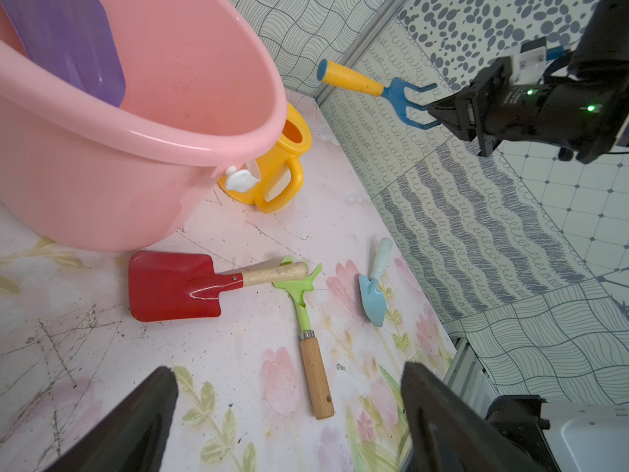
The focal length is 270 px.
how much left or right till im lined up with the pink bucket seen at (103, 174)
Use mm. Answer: 104 left
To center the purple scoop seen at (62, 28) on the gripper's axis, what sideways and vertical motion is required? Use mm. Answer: 178 left, 127 up
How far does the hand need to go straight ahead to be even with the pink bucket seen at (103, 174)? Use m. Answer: 0.083
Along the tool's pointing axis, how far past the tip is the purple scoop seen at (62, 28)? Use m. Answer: 0.190
